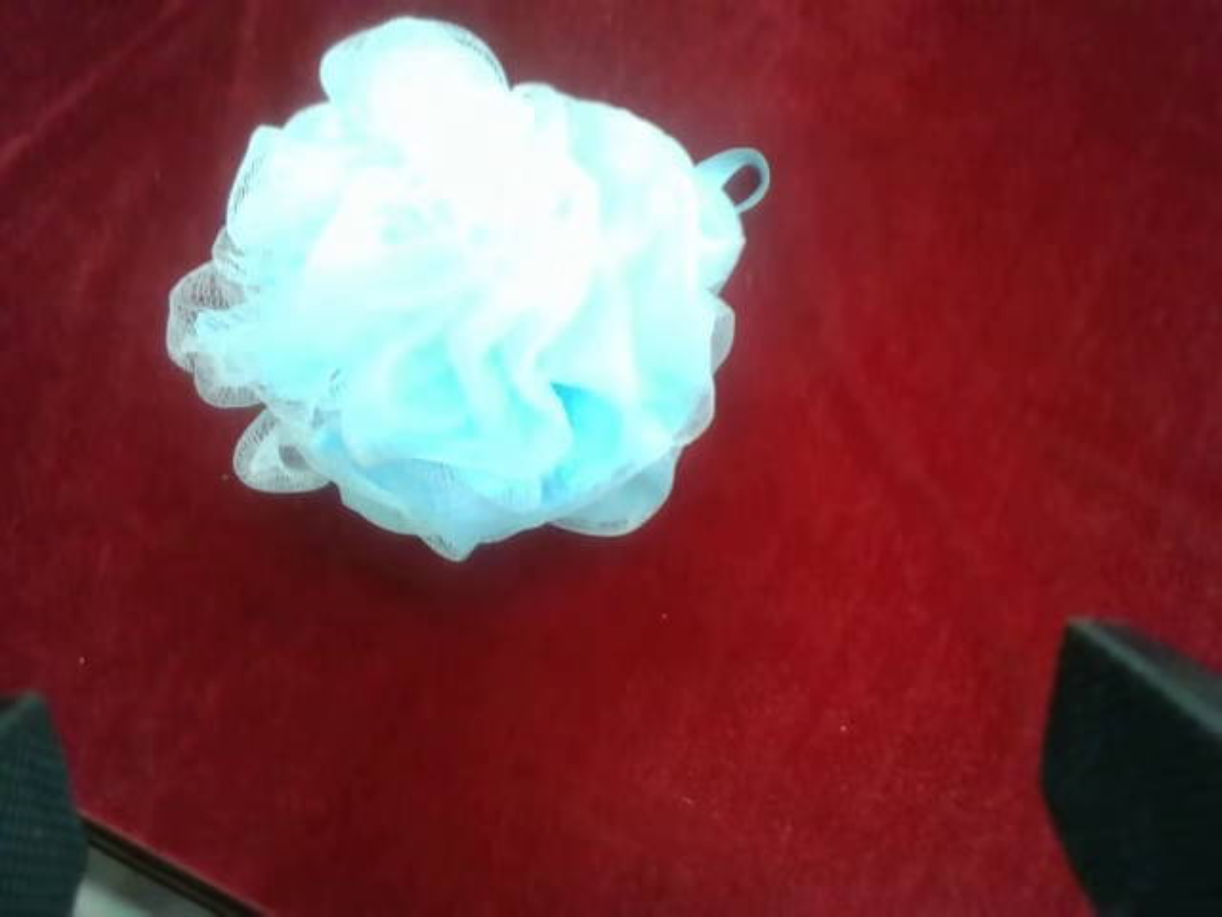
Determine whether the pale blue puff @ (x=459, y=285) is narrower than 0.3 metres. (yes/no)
Yes
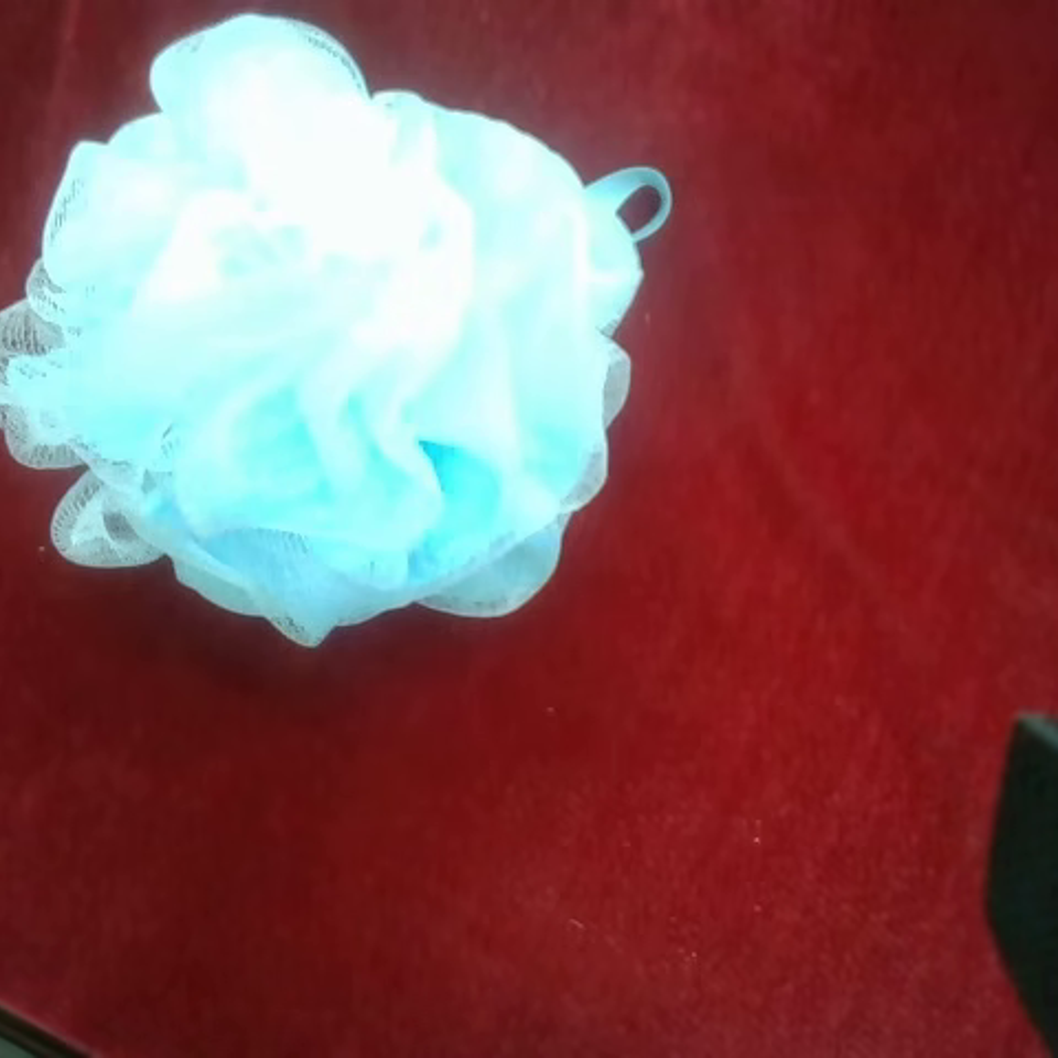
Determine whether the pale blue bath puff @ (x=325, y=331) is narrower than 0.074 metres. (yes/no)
No
